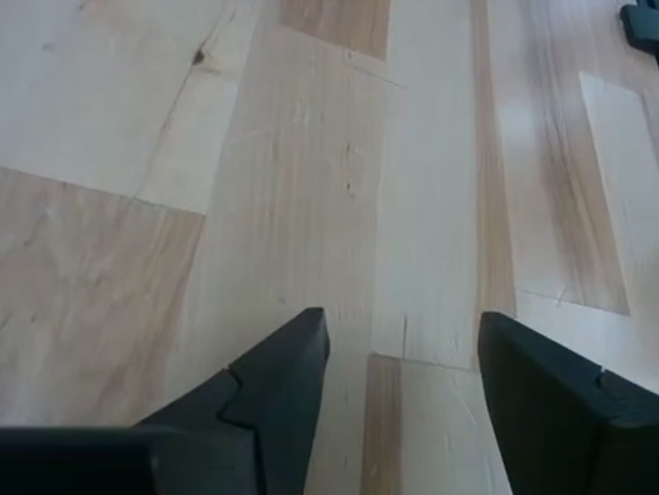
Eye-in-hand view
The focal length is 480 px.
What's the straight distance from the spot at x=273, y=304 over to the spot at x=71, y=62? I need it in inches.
3.1
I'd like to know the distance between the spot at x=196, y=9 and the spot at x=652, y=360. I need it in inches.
6.8
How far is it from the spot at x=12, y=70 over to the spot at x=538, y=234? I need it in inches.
5.9
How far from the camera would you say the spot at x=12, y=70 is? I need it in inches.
4.6
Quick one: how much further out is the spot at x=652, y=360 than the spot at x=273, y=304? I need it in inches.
1.1
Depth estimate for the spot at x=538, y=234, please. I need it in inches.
5.8
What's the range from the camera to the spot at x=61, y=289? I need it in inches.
4.0
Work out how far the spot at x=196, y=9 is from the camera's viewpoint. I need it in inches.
5.6
